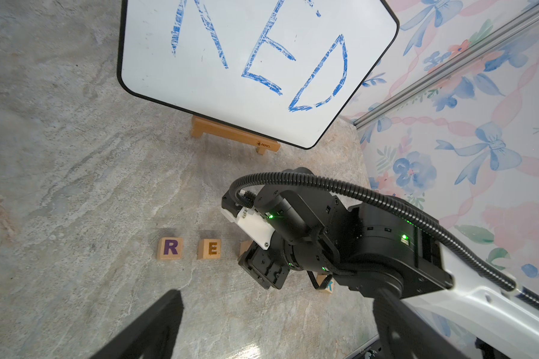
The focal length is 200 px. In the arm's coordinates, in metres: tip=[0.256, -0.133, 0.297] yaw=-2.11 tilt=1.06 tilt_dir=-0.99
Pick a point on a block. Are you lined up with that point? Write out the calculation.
Block: at (170, 246)
Where the gripper would land, going straight down: (161, 287)
Gap right in the picture ≈ -0.005 m, ignoring height (the point only appears right of the landing spot because of the viewpoint)
Gap up in the picture ≈ 0.053 m
Picture right, in the arm's axes = (cos(yaw), sin(yaw)) = (cos(-2.11), sin(-2.11)) = (-0.513, -0.858)
Picture up, in the arm's axes = (-sin(yaw), cos(yaw)) = (0.858, -0.513)
Move = gap right × picture right + gap up × picture up = -0.005 × (-0.513, -0.858) + 0.053 × (0.858, -0.513) = (0.048, -0.023) m
Goal = tip + move = (0.256, -0.133) + (0.048, -0.023) = (0.304, -0.156) m
Distance to move = √(0.048² + (-0.023)²) = 0.053 m
Lined up (within 0.02 m)? 0.053 ≥ 0.02, so no
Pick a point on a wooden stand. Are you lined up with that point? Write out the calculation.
Wooden stand: at (202, 125)
Where the gripper would land, going straight down: (161, 287)
Gap right in the picture ≈ 0.001 m
Gap up in the picture ≈ 0.249 m
Picture right, in the arm's axes = (cos(yaw), sin(yaw)) = (cos(-2.11), sin(-2.11)) = (-0.513, -0.858)
Picture up, in the arm's axes = (-sin(yaw), cos(yaw)) = (0.858, -0.513)
Move = gap right × picture right + gap up × picture up = 0.001 × (-0.513, -0.858) + 0.249 × (0.858, -0.513) = (0.213, -0.129) m
Goal = tip + move = (0.256, -0.133) + (0.213, -0.129) = (0.469, -0.262) m
Distance to move = √(0.213² + (-0.129)²) = 0.249 m
Lined up (within 0.02 m)? 0.249 ≥ 0.02, so no
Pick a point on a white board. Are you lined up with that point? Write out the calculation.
White board: at (264, 66)
Where the gripper would land, going straight down: (161, 287)
Gap right in the picture ≈ 0.058 m
Gap up in the picture ≈ 0.325 m
Picture right, in the arm's axes = (cos(yaw), sin(yaw)) = (cos(-2.11), sin(-2.11)) = (-0.513, -0.858)
Picture up, in the arm's axes = (-sin(yaw), cos(yaw)) = (0.858, -0.513)
Move = gap right × picture right + gap up × picture up = 0.058 × (-0.513, -0.858) + 0.325 × (0.858, -0.513) = (0.249, -0.216) m
Goal = tip + move = (0.256, -0.133) + (0.249, -0.216) = (0.505, -0.349) m
Distance to move = √(0.249² + (-0.216)²) = 0.330 m
Lined up (within 0.02 m)? 0.330 ≥ 0.02, so no
